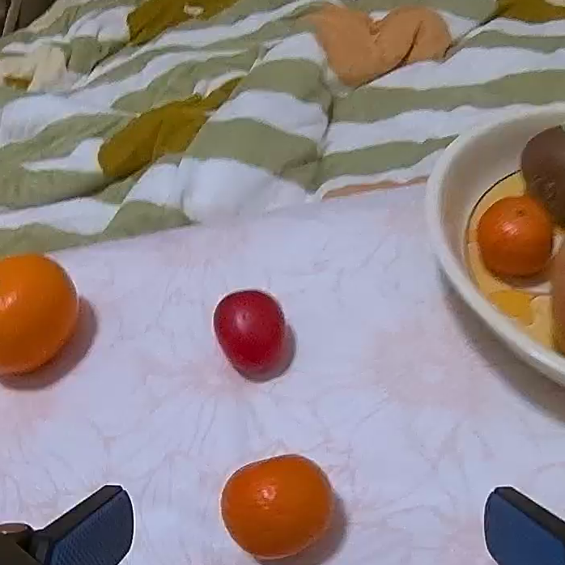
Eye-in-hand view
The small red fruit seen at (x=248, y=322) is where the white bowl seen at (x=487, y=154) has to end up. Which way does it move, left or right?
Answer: left
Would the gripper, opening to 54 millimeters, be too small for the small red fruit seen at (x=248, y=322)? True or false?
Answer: False
